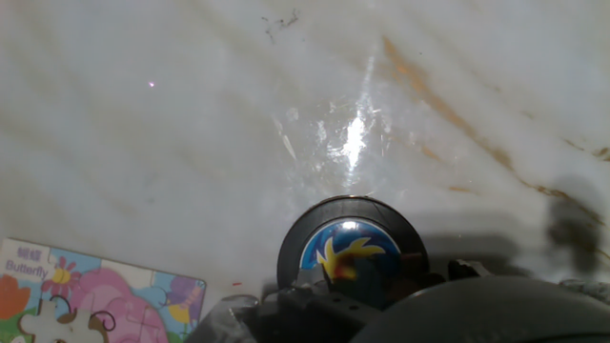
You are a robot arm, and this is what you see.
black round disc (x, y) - <352, 250>
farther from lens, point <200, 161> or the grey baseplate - Not in this picture
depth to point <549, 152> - 22.7 centimeters
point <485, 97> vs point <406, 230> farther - Point <485, 97>
